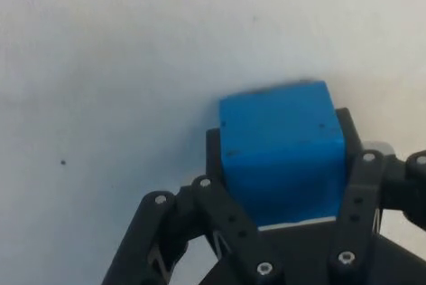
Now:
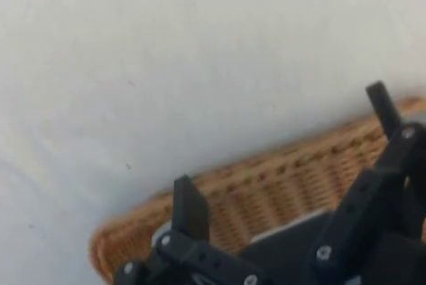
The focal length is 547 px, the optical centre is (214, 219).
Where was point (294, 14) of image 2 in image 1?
out of view
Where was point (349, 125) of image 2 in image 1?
out of view
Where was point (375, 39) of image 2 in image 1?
out of view
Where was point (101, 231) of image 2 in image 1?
out of view
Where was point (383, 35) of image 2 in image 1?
out of view
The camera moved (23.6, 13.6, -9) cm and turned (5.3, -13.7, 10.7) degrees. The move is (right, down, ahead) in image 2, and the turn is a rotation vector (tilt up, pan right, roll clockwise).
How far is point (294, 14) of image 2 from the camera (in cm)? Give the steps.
In image 1: out of view, so can't triangulate
Estimated depth ≈ 36.6 cm
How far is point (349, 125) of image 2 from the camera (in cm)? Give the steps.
In image 1: out of view, so can't triangulate
Estimated depth ≈ 38.6 cm
